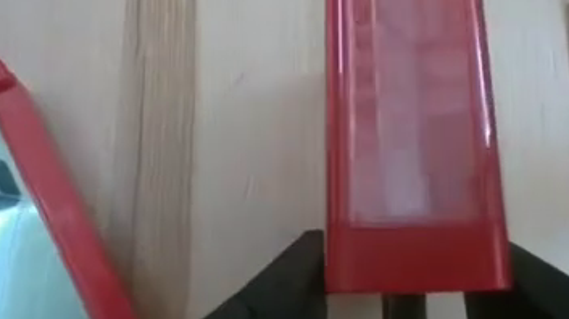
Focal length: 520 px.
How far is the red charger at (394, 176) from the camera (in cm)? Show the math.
Physical span ≈ 2.7 cm
Opposite edges: (326, 176), (500, 176)
Span in the image = 500 - 326 = 174 px
Depth = focal length · physical span / span in the image = 520 · 2.7 / 174 = 8.1 cm
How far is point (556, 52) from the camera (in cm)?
15.3
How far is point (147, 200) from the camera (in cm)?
11.0
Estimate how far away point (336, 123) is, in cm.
8.1
